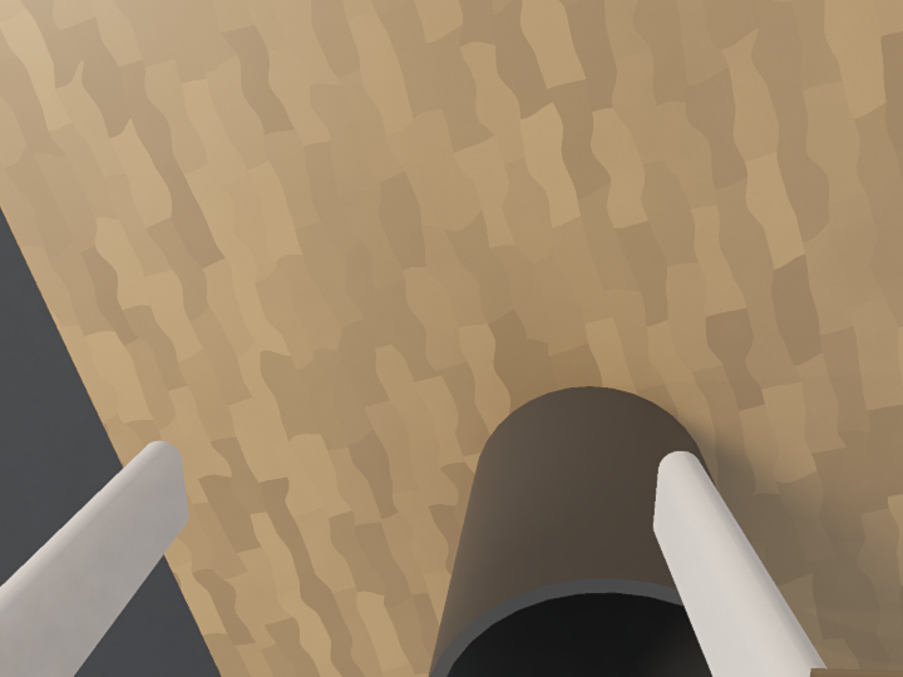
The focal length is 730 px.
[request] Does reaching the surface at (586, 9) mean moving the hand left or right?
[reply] Going by the photo, right.
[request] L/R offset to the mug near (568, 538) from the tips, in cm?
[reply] It comes to 2.8 cm to the right.
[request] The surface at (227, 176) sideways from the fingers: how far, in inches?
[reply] For the surface at (227, 176): 2.8 in to the left.
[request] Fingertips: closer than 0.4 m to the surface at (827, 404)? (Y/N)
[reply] Y
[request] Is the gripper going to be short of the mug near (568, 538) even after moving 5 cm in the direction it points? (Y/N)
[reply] N
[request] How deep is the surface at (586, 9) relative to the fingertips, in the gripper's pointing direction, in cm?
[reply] Approx. 11.8 cm.
